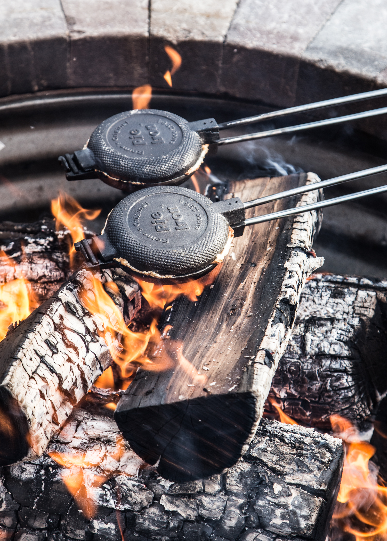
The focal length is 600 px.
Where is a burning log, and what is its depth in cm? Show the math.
Position in the image: (223, 346)
Endpoints: (160, 474), (310, 175)
Apparent size = sqrt((310 - 160)^2 + (474 - 175)^2) = 335 px
Real size ≈ 27.3 cm
Depth = focal length * real size / apparent size = 600 * 27.3 / 335 = 48.9 cm
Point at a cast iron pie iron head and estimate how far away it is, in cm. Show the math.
Position in the image: (164, 235)
Endpoints: (76, 247), (242, 222)
Apparent size = sqrt((242 - 76)^2 + (247 - 222)^2) = 168 px
Real size ≈ 14.3 cm
Depth = focal length * real size / apparent size = 600 * 14.3 / 168 = 51.1 cm
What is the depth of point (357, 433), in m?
0.634
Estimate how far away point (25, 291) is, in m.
0.673
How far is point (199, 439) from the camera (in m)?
0.470
